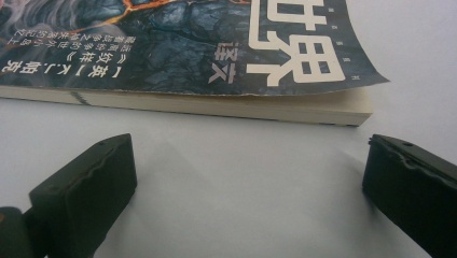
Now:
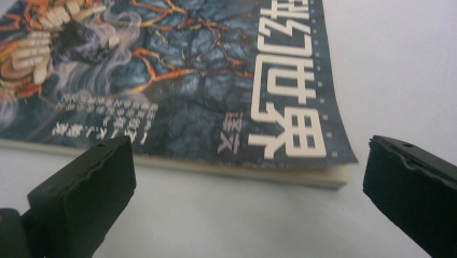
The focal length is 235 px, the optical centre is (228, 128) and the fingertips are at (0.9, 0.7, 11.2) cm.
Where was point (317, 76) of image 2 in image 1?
[327, 2]
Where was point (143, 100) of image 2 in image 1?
[117, 32]
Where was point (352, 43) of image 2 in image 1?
out of view
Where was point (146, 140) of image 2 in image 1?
[119, 74]
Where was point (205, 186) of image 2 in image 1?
[195, 129]
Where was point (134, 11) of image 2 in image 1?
out of view
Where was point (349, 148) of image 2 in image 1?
[374, 70]
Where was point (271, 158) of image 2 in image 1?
[275, 86]
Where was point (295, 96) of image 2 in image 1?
[302, 22]
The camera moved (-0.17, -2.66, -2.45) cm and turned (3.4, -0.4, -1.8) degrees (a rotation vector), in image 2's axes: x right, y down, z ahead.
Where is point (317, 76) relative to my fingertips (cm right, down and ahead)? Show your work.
Match in image 1: (327, 2)
Lens distortion: small
Corrected for the turn = (327, 2) rotated by (-3.4, 0.4, 1.8) degrees = (330, 22)
Parallax in y = 22 - 76 = -54 px
Pixels from centre = 22 - 128 = -106 px
Depth = (focal length * move down - pixels from centre * move ahead) / parallax = (235 * (-2.66) - (-106) * (-2.45)) / (-54) = (-625.1 - 259.7) / (-54) = -884.8 / (-54) = 16.4 cm
Right of the camera = (x - centre x) * depth / focal length = (317 - 228) * 16.4 / 235 = 6.2 cm
Down from the camera = (y - centre y) * depth / focal length = (76 - 128) * 16.4 / 235 = -3.6 cm
Offset = (right, down, depth) - fingertips = (6.2, -3.6, 16.4) - (0.9, 0.7, 11.2) = (5.3, -4.3, 5.2) cm
Between the fingers? no
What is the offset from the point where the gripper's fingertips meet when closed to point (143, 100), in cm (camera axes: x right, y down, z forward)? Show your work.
Match in image 1: (117, 32)
Lens distortion: small
Corrected for the turn = (117, 32) rotated by (-3.4, 0.4, 1.8) degrees = (124, 45)
Parallax in y = 45 - 100 = -55 px
Pixels from centre = 45 - 128 = -83 px
Depth = (focal length * move down - pixels from centre * move ahead) / parallax = (235 * (-2.66) - (-83) * (-2.45)) / (-55) = (-625.1 - 203.35) / (-55) = -828.45 / (-55) = 15.1 cm
Right of the camera = (x - centre x) * depth / focal length = (143 - 228) * 15.1 / 235 = -5.5 cm
Down from the camera = (y - centre y) * depth / focal length = (100 - 128) * 15.1 / 235 = -1.8 cm
Offset = (right, down, depth) - fingertips = (-5.5, -1.8, 15.1) - (0.9, 0.7, 11.2) = (-6.4, -2.5, 3.9) cm
Between the fingers? no
